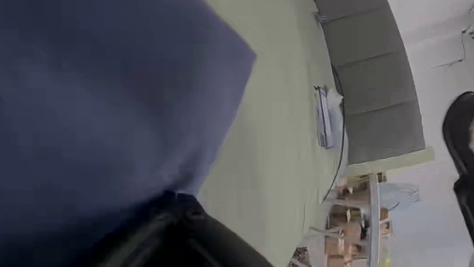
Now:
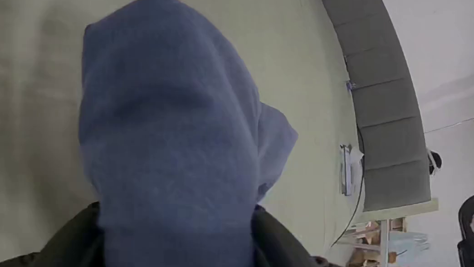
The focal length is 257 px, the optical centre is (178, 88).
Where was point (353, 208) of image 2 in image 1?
[336, 161]
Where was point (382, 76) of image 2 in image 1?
[356, 8]
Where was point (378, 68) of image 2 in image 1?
out of view
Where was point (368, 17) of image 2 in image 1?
out of view
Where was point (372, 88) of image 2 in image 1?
[345, 21]
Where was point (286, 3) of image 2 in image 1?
out of view
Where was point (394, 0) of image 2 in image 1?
out of view
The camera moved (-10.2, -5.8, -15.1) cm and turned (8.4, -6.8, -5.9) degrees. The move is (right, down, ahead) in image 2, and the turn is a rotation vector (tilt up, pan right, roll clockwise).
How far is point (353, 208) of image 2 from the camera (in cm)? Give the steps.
In image 1: (336, 161)
Lens distortion: too large to triangulate
Depth ≈ 66.6 cm
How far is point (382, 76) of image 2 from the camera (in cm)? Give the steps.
In image 1: (356, 8)
Lens distortion: too large to triangulate
Depth ≈ 81.2 cm
